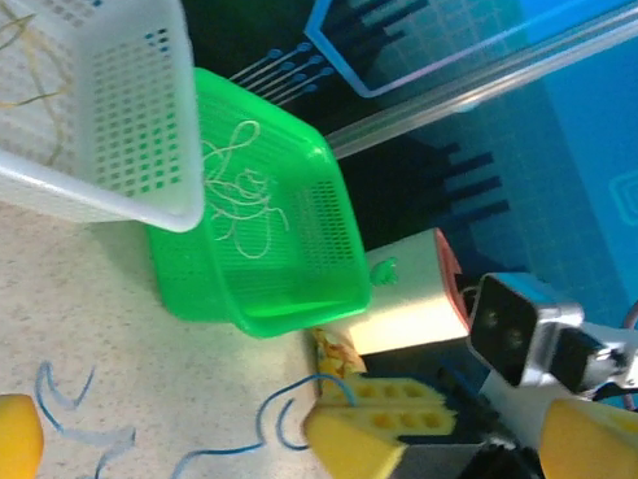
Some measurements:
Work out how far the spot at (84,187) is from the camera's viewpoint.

approx. 29.2 cm

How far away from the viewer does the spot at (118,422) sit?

approx. 38.9 cm

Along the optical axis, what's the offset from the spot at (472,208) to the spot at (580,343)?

approx. -64.4 cm

